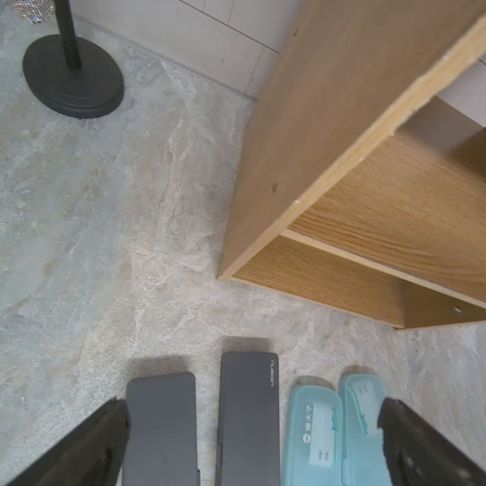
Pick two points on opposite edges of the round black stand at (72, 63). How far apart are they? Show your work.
Physical size ~ 10.5 cm
Opposite edges: (34, 93), (97, 45)
Size in the image = sqrt((97 - 34)**2 + (93 - 45)**2) = 79 px
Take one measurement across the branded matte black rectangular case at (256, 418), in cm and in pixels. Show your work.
Physical size ~ 6.8 cm
Opposite edges: (218, 418), (278, 418)
Size in the image = 278 - 218 = 60 px
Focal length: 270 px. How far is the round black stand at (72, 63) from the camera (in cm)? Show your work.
Depth = focal length * physical size / size in the image = 270 * 10.5 / 79 = 35.9 cm
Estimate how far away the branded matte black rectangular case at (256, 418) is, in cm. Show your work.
Depth = focal length * physical size / size in the image = 270 * 6.8 / 60 = 30.6 cm
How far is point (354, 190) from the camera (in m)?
0.25
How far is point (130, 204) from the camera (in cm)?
33.8
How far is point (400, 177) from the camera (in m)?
0.28
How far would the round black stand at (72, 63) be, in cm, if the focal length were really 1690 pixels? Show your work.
Depth = focal length * physical size / size in the image = 1690 * 10.5 / 79 = 224.6 cm
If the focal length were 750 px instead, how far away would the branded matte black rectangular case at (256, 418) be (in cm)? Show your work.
Depth = focal length * physical size / size in the image = 750 * 6.8 / 60 = 85.0 cm
